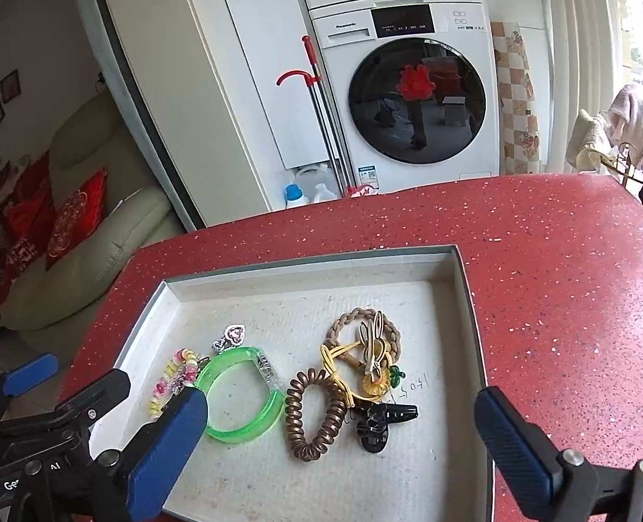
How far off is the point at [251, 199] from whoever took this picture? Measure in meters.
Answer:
1.011 meters.
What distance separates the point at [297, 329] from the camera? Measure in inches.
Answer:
9.8 inches.
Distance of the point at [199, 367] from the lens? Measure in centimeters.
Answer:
23.5 centimeters.
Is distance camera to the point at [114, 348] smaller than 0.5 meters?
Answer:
Yes.
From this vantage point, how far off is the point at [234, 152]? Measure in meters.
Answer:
0.903 meters.
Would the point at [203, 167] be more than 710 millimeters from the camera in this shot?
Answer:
Yes.
